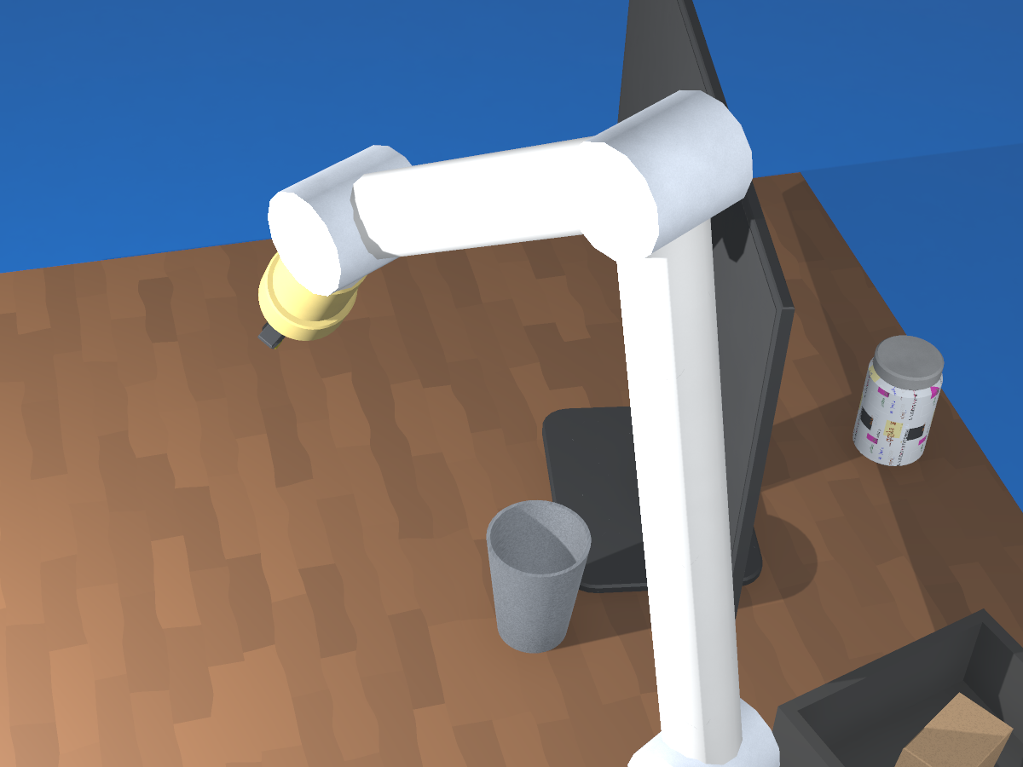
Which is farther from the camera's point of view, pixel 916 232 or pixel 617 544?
pixel 916 232

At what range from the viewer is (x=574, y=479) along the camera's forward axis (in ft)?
5.14

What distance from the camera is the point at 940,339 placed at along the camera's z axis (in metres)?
3.12

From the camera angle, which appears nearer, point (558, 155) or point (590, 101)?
point (558, 155)

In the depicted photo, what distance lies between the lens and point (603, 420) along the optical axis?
5.329ft

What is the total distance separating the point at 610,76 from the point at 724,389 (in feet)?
8.46

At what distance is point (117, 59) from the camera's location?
368.6 centimetres

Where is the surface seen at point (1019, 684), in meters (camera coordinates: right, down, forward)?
(0.389, 0.231, 1.361)

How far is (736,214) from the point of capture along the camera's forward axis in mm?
1166

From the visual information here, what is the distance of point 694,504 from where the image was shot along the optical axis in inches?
40.32

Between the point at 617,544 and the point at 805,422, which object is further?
the point at 805,422

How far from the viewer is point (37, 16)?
379.9 cm

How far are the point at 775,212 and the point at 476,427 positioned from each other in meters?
0.47

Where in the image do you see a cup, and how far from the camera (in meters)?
(537,550), 1.439 meters

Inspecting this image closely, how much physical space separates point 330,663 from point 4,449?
0.39 metres

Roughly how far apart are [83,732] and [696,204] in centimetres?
71.0

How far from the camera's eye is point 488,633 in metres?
1.45

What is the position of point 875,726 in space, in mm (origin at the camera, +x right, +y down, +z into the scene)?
(285, 268, 1387)
